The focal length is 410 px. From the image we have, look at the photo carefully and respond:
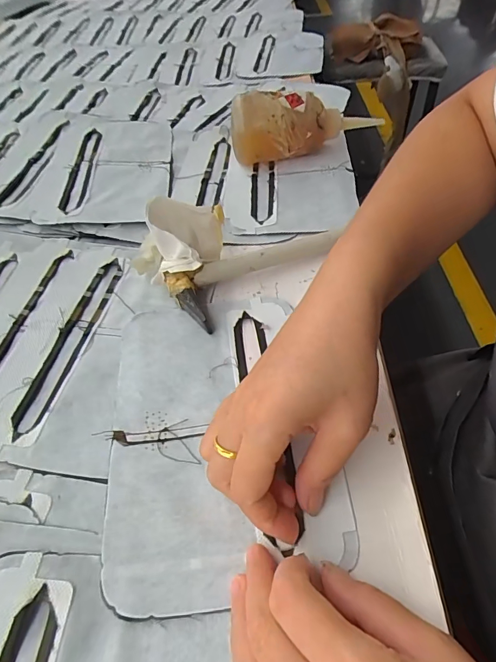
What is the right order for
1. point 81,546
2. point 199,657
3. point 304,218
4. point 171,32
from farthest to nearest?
point 171,32 → point 304,218 → point 81,546 → point 199,657

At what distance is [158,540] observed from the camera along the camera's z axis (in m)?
0.211

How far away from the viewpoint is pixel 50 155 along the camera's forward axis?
44.8 cm

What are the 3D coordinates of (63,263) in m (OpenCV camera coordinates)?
(-0.161, -0.059, 0.354)

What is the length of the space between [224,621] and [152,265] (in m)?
0.241

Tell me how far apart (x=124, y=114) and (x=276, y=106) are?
269 mm

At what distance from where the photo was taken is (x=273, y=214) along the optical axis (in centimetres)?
38.0

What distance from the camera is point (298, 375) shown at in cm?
18.4

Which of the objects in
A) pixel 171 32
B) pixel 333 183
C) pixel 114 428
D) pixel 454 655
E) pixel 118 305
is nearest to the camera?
pixel 454 655

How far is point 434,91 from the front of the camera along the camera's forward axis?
1.130 m

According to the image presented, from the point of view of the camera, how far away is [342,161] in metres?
0.431

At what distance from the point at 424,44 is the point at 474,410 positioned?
115.5 cm

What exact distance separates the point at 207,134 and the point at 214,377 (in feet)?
1.083

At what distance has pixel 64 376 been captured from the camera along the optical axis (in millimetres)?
282

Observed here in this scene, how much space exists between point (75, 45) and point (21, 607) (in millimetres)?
839

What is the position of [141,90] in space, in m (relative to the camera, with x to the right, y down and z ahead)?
(-0.150, -0.337, 0.567)

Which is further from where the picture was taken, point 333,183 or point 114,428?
point 333,183

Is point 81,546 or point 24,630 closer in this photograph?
point 24,630

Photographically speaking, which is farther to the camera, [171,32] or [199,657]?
[171,32]

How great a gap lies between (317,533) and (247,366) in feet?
0.381

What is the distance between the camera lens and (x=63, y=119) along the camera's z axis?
0.483 meters

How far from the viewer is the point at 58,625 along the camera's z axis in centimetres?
18.6

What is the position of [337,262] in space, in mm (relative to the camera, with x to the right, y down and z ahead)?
(49, -38, 224)
